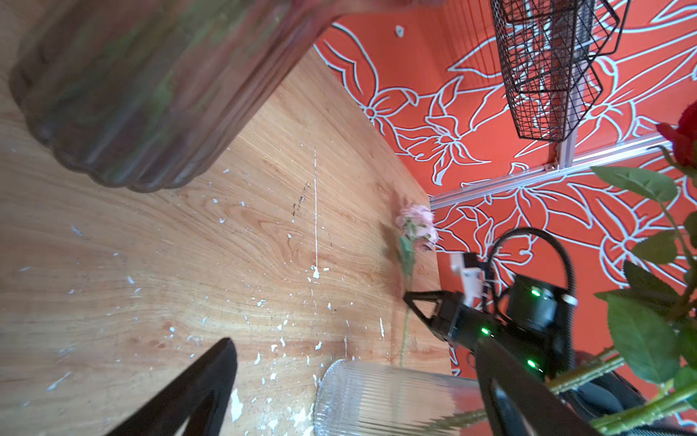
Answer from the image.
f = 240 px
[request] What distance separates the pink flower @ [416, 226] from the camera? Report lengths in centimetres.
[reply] approximately 51.6 cm
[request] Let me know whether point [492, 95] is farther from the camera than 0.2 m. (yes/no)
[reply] yes
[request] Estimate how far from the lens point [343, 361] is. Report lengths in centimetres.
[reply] approximately 29.7 cm
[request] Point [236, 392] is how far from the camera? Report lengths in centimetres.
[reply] approximately 19.8 cm
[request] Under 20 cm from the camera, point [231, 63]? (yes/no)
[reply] yes
